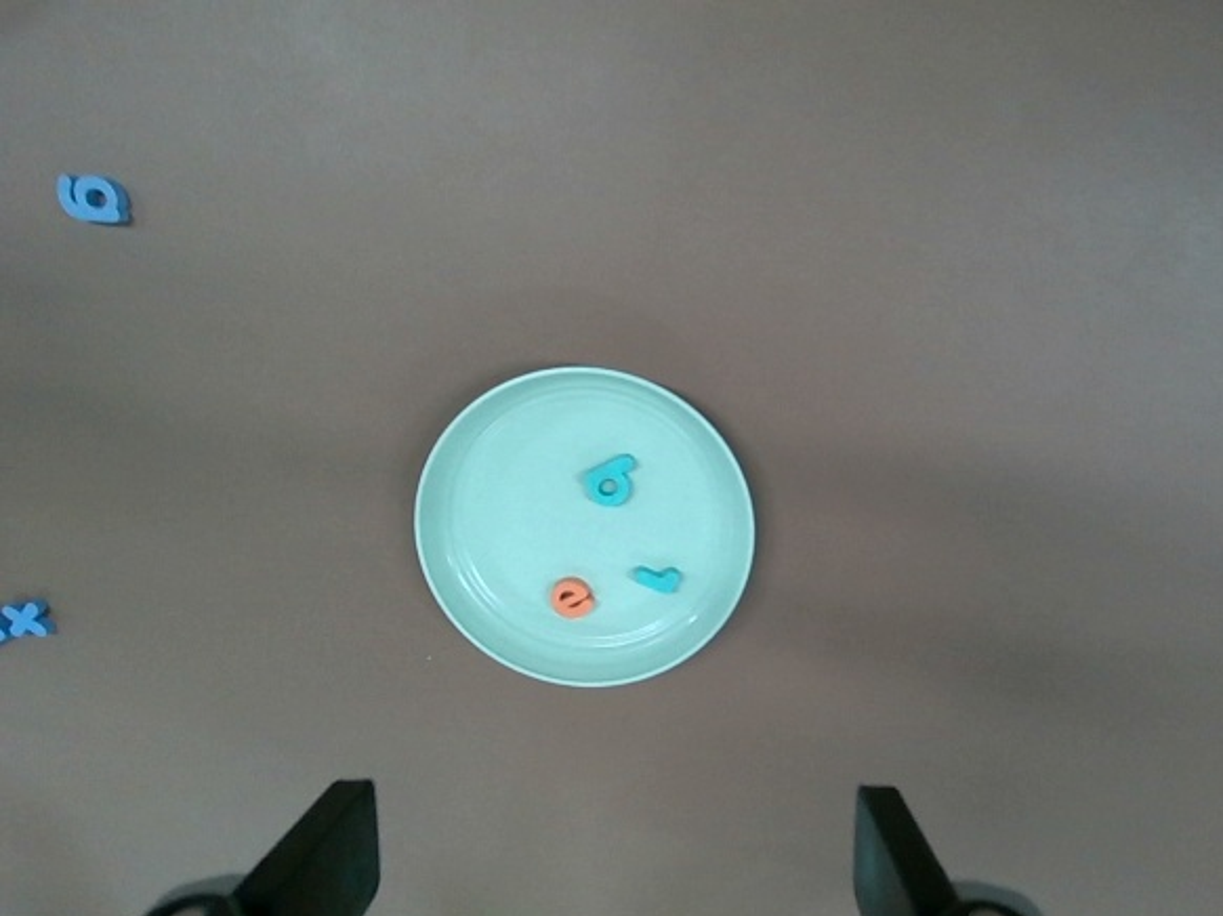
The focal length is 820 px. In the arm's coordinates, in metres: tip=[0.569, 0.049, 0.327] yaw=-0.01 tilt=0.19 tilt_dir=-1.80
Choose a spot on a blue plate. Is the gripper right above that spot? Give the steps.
Blue plate: at (581, 473)
Spot straight below the gripper: (675, 445)
Offset right in the picture ≈ -0.057 m
Offset up in the picture ≈ -0.018 m
Picture right, in the arm's axes = (cos(yaw), sin(yaw)) = (cos(-0.01), sin(-0.01)) = (1.000, -0.010)
Picture up, in the arm's axes = (-sin(yaw), cos(yaw)) = (0.010, 1.000)
Move = offset right × picture right + offset up × picture up = -0.057 × (1.000, -0.010) + (-0.018) × (0.010, 1.000) = (-0.057, -0.017) m
Target = tip + move = (0.569, 0.049) + (-0.057, -0.017) = (0.512, 0.032) m
Length of the move = √((-0.057)² + (-0.017)²) = 0.059 m
Lined up (within 0.02 m)? 0.059 ≥ 0.02, so no
